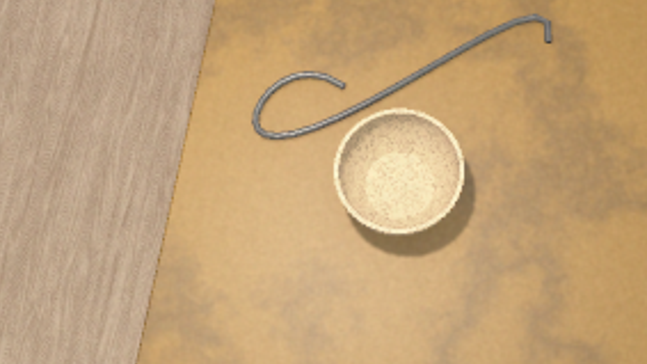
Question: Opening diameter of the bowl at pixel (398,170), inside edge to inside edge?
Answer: Approx. 0.093 meters

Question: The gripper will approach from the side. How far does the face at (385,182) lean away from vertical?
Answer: Approx. 90 degrees

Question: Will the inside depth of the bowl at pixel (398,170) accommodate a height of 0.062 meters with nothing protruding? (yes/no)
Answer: No

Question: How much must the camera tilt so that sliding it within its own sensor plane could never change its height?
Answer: Approx. 18 degrees

